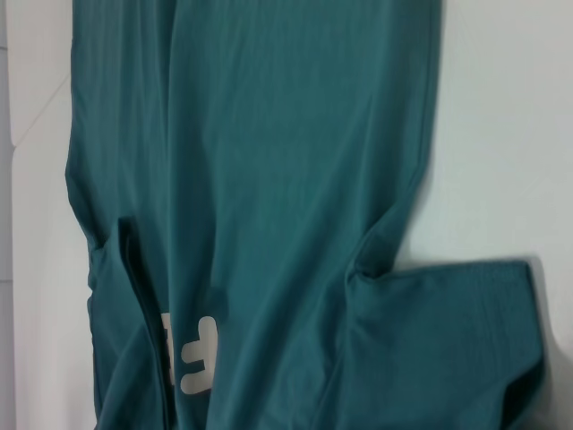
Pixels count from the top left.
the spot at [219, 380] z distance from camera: 13 in
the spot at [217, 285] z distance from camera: 14 in
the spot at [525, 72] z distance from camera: 8 in
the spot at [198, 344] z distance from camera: 14 in
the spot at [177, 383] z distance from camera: 14 in
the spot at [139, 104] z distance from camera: 19 in
